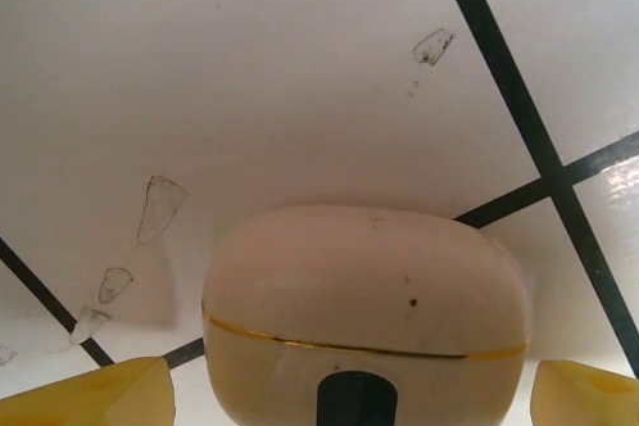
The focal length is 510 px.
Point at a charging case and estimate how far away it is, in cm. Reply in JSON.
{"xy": [367, 330], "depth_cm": 7.5}
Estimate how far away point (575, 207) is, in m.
0.088
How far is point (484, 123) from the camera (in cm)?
8.3
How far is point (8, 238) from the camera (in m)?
0.100
